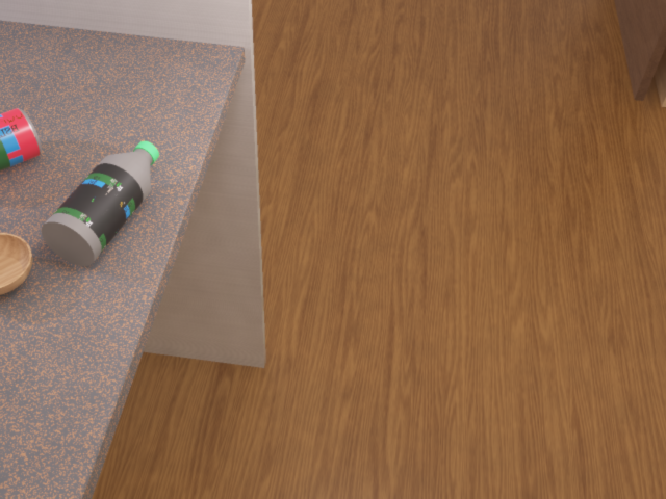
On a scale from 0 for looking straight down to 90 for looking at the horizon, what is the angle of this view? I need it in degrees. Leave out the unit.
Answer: 42
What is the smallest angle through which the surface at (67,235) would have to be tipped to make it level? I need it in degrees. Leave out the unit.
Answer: 90
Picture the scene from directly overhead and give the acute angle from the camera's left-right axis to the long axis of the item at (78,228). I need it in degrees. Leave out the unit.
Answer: 68
